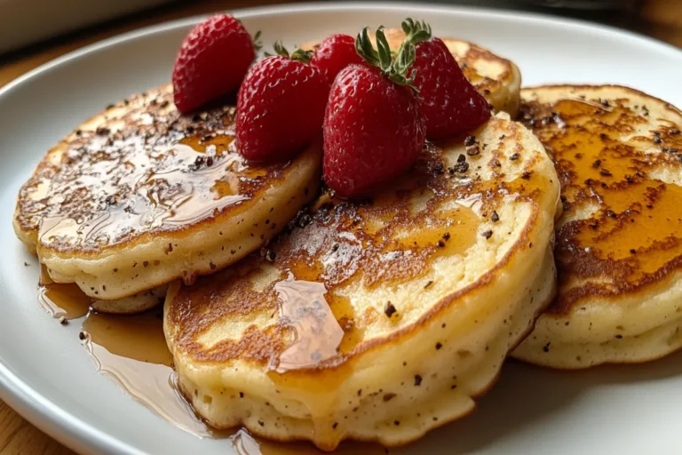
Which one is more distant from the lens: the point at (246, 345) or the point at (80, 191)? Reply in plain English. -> I'd go with the point at (80, 191).
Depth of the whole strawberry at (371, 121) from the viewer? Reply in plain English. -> It's about 23.9 cm away.
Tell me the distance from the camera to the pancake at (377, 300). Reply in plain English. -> Looks like 22.4 cm.
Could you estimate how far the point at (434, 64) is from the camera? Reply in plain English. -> Close to 25.8 cm.
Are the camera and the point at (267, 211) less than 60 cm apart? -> Yes
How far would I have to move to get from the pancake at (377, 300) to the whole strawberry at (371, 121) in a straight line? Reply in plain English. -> Somewhere around 4.6 cm.
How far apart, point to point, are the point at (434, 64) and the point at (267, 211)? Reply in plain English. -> Straight line: 6.0 cm.
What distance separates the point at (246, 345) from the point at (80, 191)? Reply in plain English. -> approx 8.1 cm
